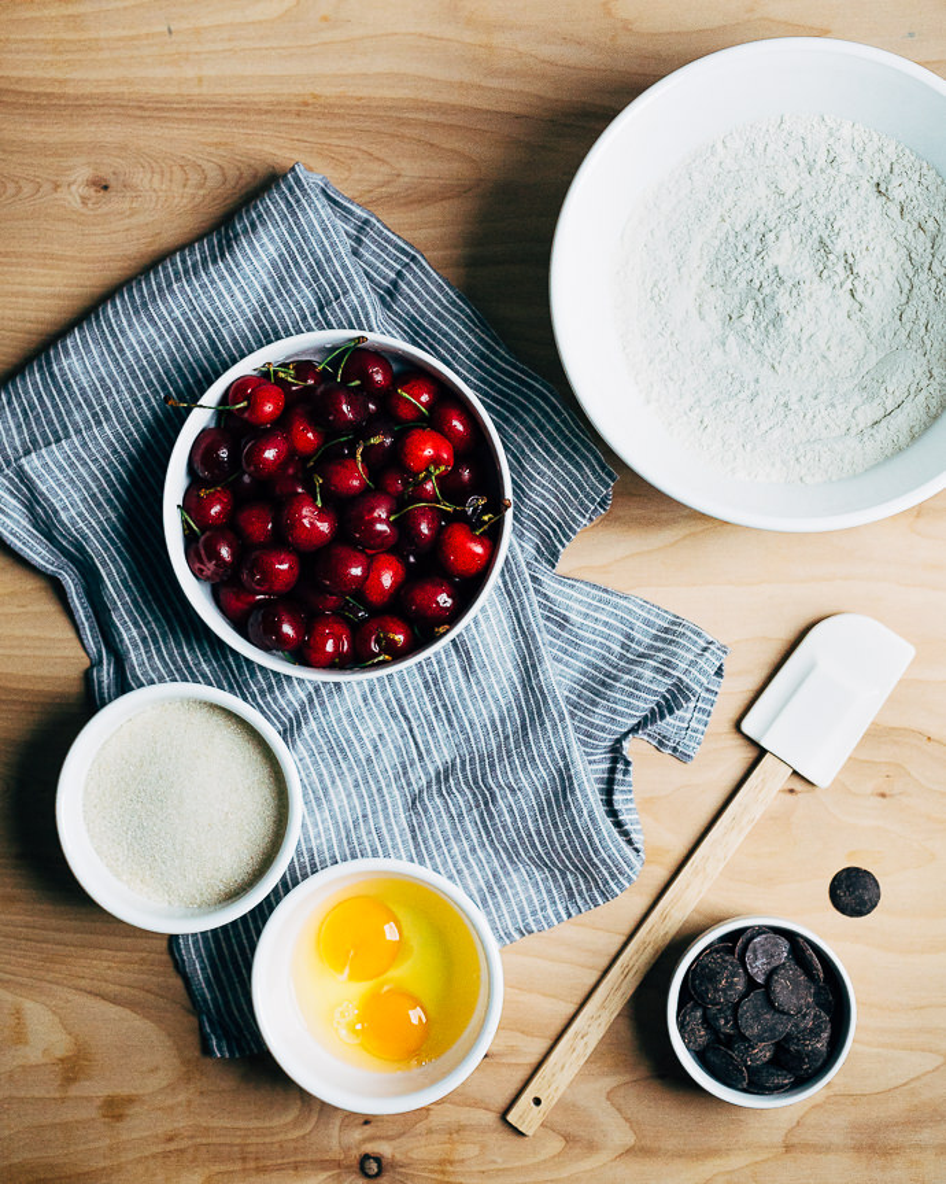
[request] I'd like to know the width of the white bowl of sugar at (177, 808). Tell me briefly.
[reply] 10.5 cm wide.
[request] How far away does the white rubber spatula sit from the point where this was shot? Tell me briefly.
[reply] The white rubber spatula sits about 54.7 cm away.
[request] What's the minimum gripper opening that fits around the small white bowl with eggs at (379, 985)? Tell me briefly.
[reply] About 11.0 cm, judging by the image.
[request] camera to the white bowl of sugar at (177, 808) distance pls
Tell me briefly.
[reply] Around 50.7 cm.
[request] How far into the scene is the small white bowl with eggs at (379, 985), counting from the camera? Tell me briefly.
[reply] Around 53.9 cm.
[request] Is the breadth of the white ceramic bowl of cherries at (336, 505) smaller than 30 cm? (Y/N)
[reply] Y
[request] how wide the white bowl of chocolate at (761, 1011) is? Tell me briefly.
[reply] Probably around 8.2 cm.
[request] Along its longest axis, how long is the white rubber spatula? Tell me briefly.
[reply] Around 28.2 cm, longest side.
